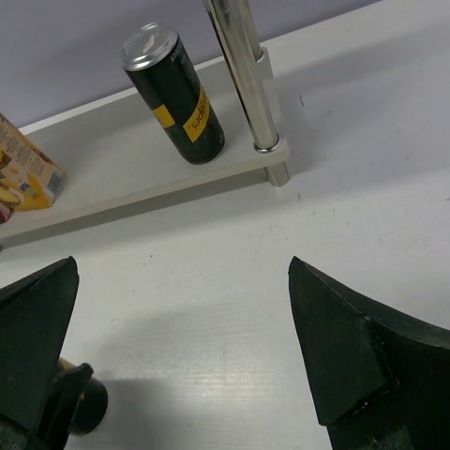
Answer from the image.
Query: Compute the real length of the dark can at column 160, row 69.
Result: End to end, the dark can at column 160, row 69 spans about 14.8 centimeters.
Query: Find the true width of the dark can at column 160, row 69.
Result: The width of the dark can at column 160, row 69 is 5.4 centimeters.
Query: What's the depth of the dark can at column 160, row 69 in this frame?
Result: Seen from the camera, the dark can at column 160, row 69 lies at a depth of 31.3 centimeters.
